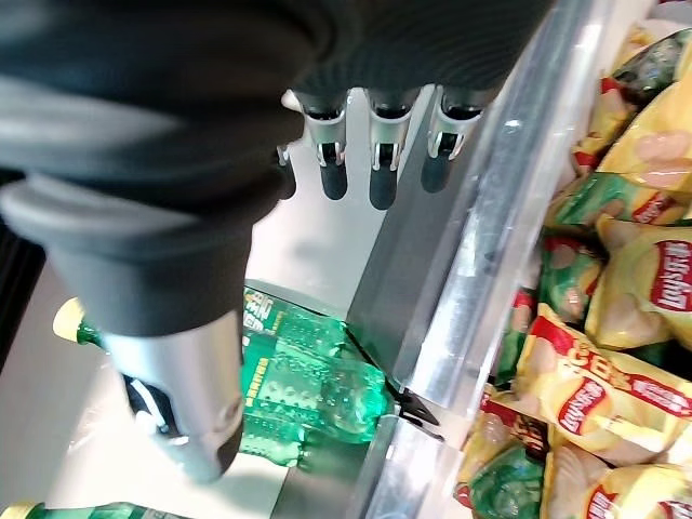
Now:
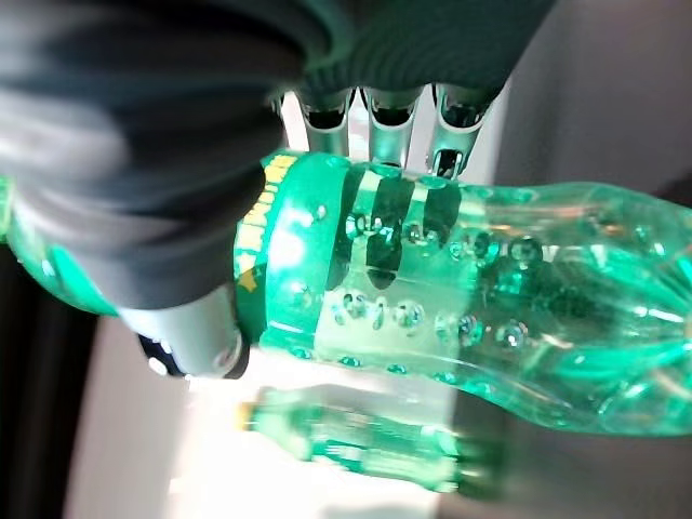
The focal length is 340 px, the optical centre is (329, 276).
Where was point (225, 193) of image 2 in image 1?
on the gripper
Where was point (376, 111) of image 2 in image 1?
on the gripper
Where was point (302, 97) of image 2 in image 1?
on the gripper
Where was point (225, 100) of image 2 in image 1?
on the gripper
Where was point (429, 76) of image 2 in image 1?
on the gripper
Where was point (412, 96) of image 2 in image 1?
on the gripper
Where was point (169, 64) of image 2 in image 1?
on the gripper
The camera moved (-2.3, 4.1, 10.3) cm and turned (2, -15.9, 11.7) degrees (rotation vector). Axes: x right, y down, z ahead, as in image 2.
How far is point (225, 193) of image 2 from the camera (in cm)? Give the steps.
Same point in image 1: it moves with the camera, so can't triangulate
Depth: about 6.1 cm
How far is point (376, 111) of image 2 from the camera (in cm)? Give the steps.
Same point in image 1: it moves with the camera, so can't triangulate
Depth: about 12.2 cm
